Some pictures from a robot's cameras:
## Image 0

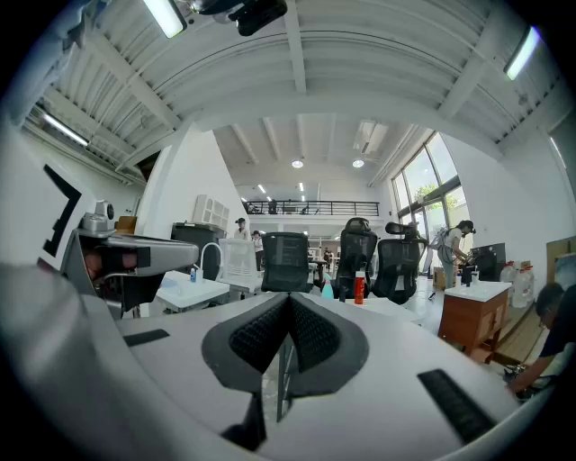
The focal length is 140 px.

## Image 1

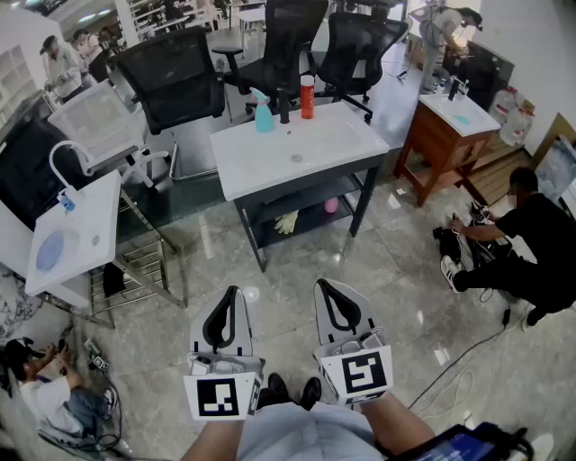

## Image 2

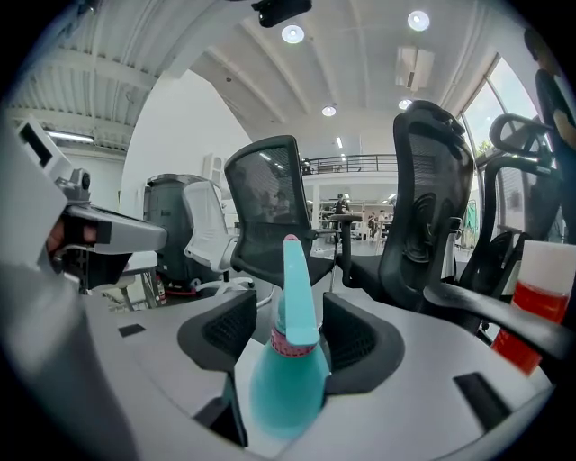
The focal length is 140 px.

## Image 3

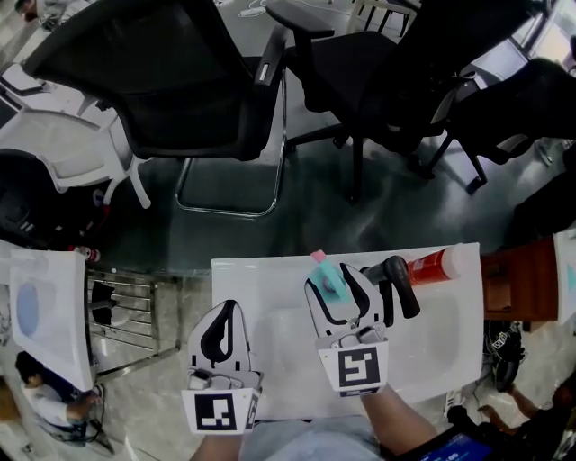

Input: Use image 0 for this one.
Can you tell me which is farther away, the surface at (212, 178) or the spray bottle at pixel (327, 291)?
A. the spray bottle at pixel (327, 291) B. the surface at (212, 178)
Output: B. the surface at (212, 178)
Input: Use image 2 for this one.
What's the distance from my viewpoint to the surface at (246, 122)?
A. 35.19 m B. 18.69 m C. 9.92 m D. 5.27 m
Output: D. 5.27 m
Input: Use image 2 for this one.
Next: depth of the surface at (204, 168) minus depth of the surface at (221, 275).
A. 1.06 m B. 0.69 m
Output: A. 1.06 m
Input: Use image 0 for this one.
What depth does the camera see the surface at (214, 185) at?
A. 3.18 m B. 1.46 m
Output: A. 3.18 m
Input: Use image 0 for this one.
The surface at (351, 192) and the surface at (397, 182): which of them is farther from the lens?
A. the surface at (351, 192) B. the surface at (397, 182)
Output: A. the surface at (351, 192)
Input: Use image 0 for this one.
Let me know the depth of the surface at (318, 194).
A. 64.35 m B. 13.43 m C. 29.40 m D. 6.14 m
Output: D. 6.14 m
